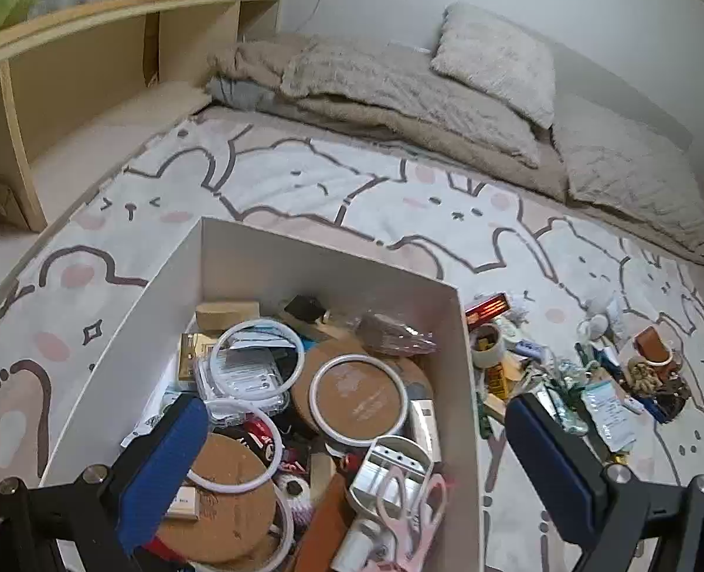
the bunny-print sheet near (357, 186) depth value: 632mm.
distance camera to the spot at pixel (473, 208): 675mm.
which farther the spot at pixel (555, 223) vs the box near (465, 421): The spot at pixel (555, 223).
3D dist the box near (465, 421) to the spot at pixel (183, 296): 272mm.
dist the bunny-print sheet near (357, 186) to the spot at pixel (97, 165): 471mm.
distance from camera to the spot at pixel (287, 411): 283mm.
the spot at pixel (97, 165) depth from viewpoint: 478mm.
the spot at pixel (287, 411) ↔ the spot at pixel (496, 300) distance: 271mm.
